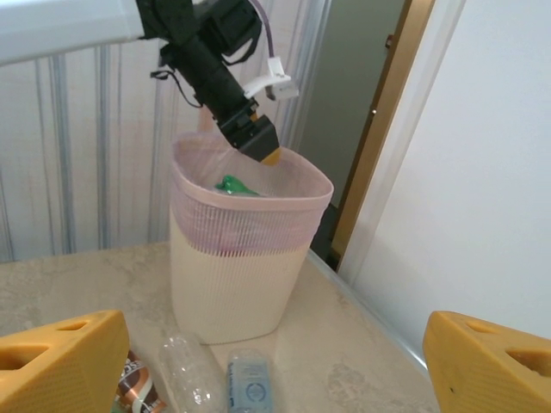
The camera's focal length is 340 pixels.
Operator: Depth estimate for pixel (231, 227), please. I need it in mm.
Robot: about 475 mm
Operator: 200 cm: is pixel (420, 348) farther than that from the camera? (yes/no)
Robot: no
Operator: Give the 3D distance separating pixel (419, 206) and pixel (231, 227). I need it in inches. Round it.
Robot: about 18 in
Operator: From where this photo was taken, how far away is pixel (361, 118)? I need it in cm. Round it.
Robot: about 264 cm
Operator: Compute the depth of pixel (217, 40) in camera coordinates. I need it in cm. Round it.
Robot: about 43 cm
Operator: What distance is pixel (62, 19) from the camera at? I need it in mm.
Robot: about 331 mm
